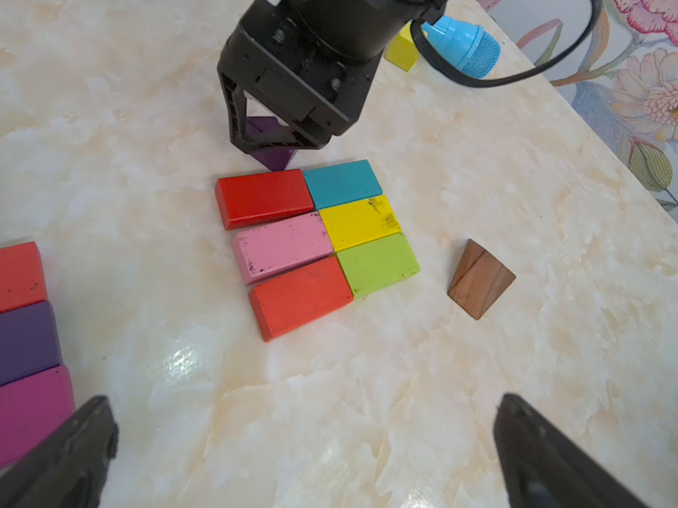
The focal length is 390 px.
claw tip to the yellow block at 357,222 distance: 185 millimeters
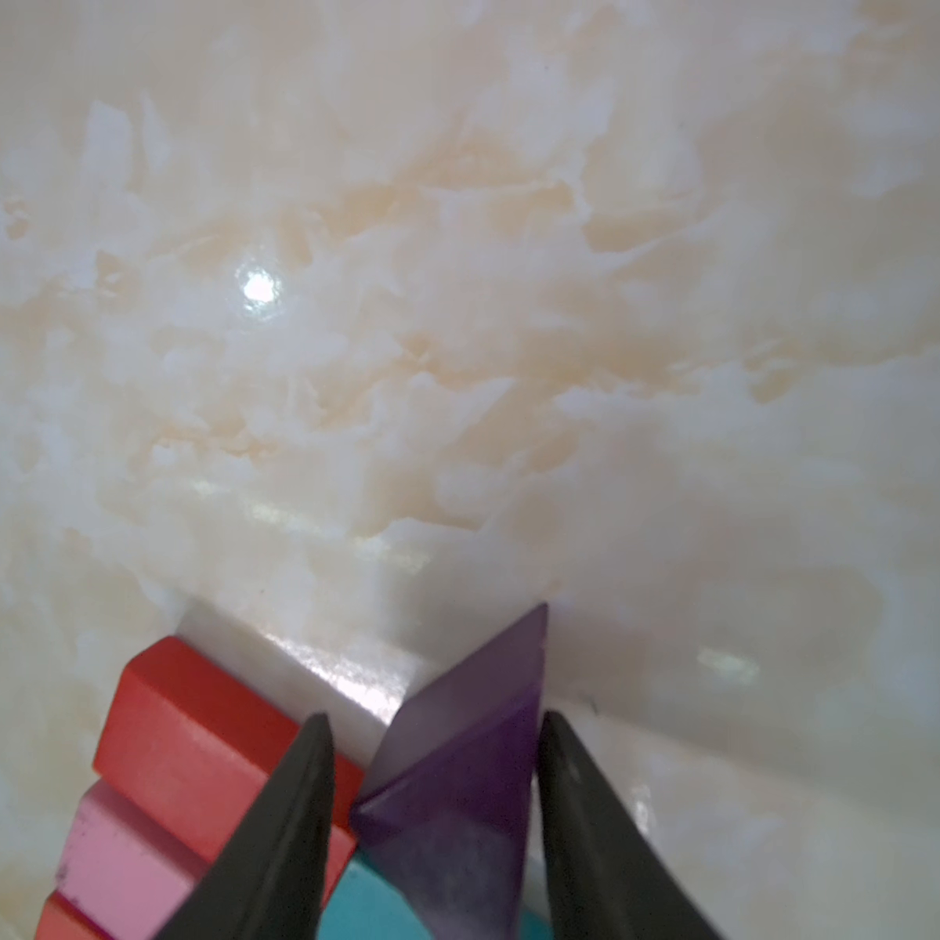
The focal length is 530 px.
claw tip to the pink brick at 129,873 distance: 86 millimeters
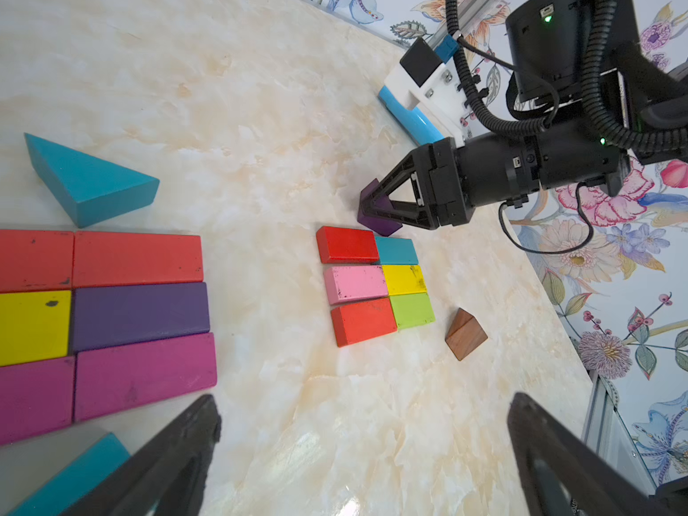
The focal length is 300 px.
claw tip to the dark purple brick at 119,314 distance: 143 millimeters
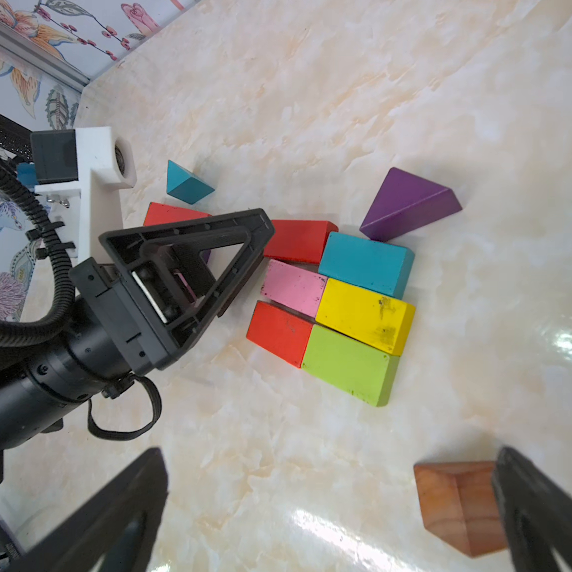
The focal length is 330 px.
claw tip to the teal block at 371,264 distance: 141 millimeters
